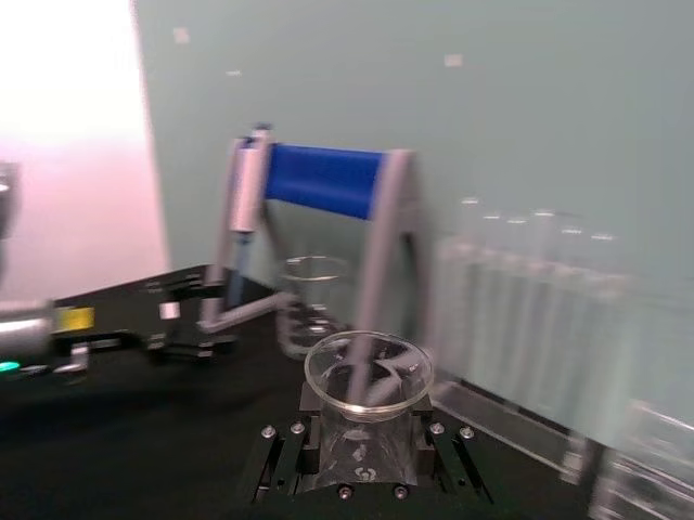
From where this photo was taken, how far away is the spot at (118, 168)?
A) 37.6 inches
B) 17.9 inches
A)
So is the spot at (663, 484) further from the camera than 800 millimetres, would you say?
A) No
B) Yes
A)
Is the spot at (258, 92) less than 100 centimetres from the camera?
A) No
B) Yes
B)
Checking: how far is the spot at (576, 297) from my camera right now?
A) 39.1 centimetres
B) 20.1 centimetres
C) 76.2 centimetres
A)
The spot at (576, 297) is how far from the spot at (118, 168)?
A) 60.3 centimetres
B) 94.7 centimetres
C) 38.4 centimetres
B)
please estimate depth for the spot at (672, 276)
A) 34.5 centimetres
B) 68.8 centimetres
A)
